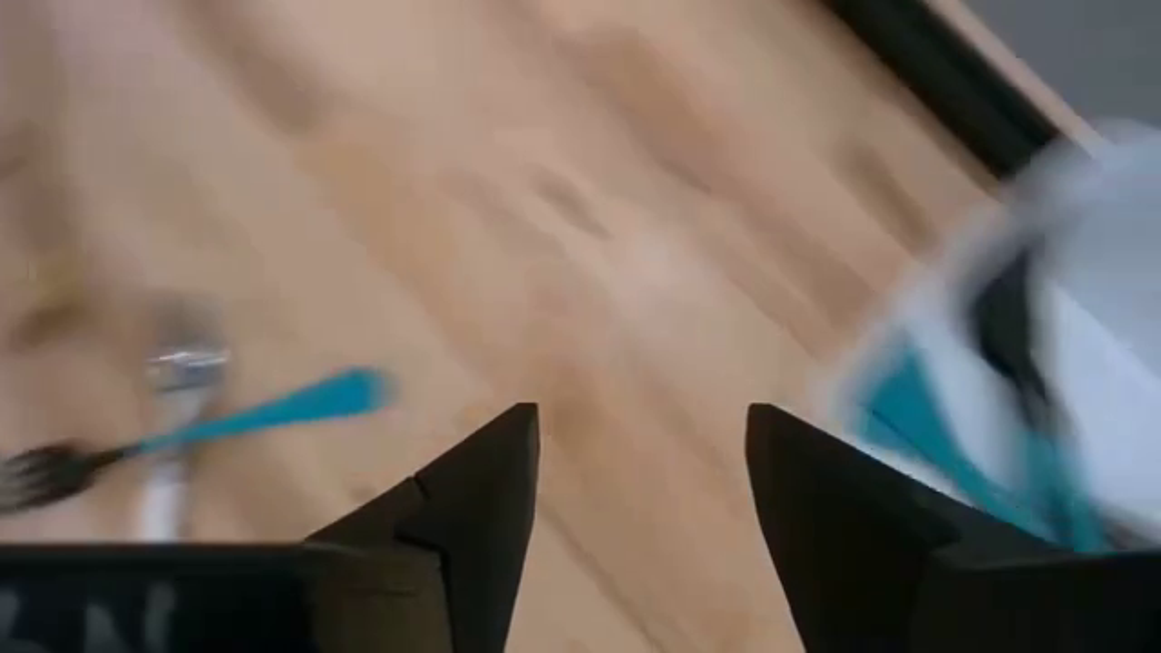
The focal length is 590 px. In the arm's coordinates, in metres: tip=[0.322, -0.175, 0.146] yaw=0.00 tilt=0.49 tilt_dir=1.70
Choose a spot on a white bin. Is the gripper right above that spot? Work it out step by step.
White bin: pixel (1111, 374)
Going straight down, the gripper lands at: (639, 417)
Offset right in the picture ≈ 0.194 m
Offset up in the picture ≈ 0.017 m
Picture right, in the arm's axes = (cos(yaw), sin(yaw)) = (cos(0.00), sin(0.00)) = (1.000, 0.000)
Picture up, in the arm's axes = (-sin(yaw), cos(yaw)) = (0.000, 1.000)
Move = offset right · picture right + offset up · picture up = 0.194 · (1.000, 0.000) + 0.017 · (0.000, 1.000) = (0.194, 0.017) m
New position = tip + move = (0.322, -0.175) + (0.194, 0.017) = (0.516, -0.158) m
Length of the move = √(0.194² + 0.017²) = 0.195 m
Lined up (within 0.02 m)? 0.195 ≥ 0.02, so no
